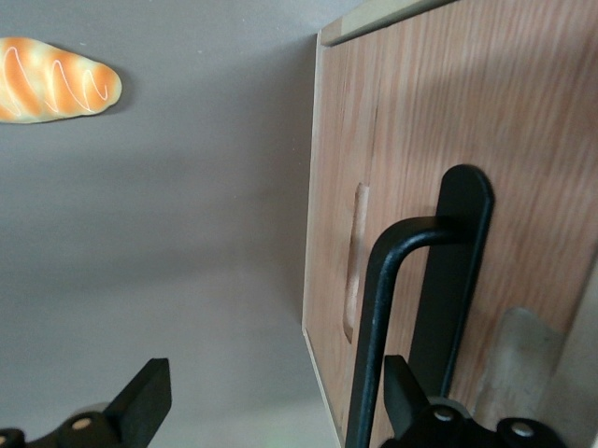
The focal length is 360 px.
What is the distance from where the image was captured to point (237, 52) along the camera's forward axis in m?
0.334

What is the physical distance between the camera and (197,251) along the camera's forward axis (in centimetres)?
39.7

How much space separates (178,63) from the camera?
328 millimetres

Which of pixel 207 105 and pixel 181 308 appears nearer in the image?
pixel 207 105

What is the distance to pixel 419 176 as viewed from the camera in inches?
6.80

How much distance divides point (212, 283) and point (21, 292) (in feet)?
0.638

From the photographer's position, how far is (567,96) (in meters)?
0.093

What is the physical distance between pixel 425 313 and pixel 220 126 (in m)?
0.272

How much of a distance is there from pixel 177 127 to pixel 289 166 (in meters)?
0.116

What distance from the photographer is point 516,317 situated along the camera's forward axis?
0.114 meters

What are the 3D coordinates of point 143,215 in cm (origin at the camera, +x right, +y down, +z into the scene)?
(-16.3, -1.5, 37.1)

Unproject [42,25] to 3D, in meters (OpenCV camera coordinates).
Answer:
(-0.214, -0.169, 0.299)

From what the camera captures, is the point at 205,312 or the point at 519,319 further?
the point at 205,312

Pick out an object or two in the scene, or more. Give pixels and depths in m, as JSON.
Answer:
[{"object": "black bar handle", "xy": [425, 309], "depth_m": 0.163}]

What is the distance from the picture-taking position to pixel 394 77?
19.2 centimetres

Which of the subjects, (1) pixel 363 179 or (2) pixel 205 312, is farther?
(2) pixel 205 312

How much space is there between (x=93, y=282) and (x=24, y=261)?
6.6 cm

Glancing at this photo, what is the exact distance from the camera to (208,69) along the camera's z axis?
334 mm
